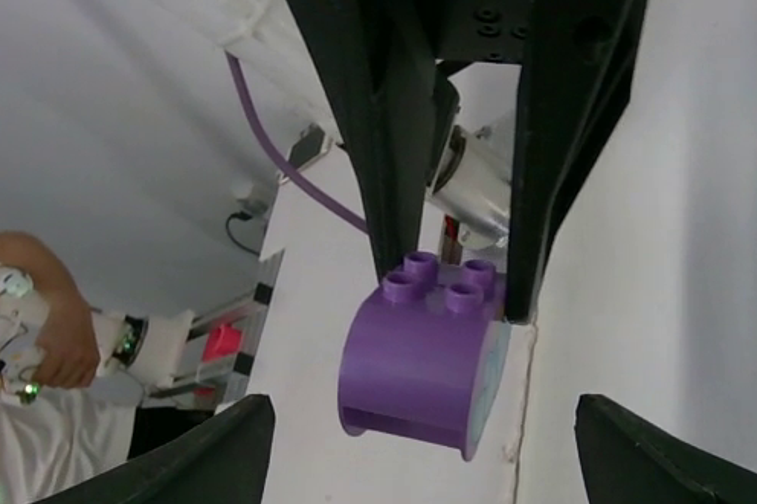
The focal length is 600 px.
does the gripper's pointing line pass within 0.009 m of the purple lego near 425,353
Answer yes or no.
No

